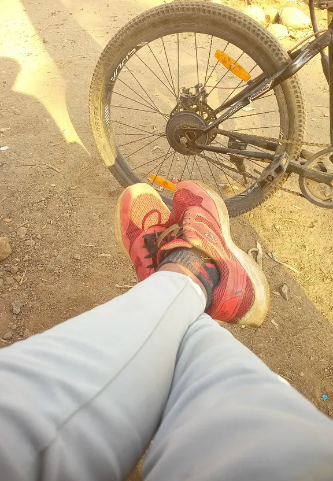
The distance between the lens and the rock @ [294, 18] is 2.03 m.
